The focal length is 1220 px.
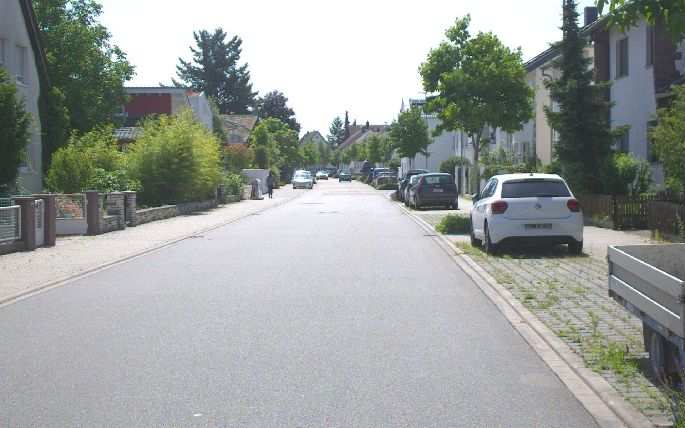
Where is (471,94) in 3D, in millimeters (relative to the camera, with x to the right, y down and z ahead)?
(3230, -2817, 30174)

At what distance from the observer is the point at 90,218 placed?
29.5m

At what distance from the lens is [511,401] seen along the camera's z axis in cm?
841

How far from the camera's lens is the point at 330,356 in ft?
33.3

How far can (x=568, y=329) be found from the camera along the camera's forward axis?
1186cm

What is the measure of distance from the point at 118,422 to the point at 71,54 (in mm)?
41763

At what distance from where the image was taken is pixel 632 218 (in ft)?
96.6

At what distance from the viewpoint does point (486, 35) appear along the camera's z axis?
101 feet

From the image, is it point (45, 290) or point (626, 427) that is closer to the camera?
point (626, 427)

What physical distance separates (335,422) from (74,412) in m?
1.71

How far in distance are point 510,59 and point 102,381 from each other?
2243 cm

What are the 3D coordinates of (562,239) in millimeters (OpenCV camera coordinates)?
(3898, 527, 21436)

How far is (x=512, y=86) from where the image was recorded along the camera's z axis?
3049 cm

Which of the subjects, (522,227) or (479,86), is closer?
(522,227)

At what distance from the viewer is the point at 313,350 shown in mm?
10571

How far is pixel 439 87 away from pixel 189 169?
15.7 m

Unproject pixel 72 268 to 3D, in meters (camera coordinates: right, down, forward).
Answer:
(-4.33, 0.94, 19.76)

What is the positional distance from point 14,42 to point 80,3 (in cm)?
1533

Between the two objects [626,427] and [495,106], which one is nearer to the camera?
[626,427]

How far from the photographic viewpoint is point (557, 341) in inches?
434

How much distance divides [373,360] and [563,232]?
1189 centimetres

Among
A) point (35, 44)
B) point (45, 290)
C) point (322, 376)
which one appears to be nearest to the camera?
point (322, 376)

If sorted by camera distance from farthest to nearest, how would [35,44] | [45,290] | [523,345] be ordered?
[35,44] > [45,290] > [523,345]
